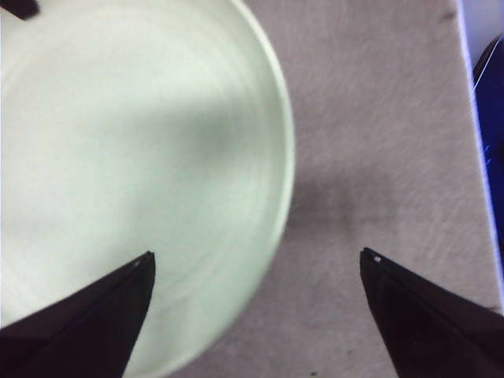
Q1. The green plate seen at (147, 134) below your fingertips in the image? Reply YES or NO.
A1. NO.

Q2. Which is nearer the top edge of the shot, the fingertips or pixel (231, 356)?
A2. The fingertips are closer to the top edge than pixel (231, 356).

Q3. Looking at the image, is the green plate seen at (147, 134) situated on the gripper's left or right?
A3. Hmm, left.

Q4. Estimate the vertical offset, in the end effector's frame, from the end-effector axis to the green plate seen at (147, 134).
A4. It's 3.0cm up in the gripper's frame.

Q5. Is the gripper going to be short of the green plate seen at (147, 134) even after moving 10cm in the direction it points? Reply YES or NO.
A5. NO

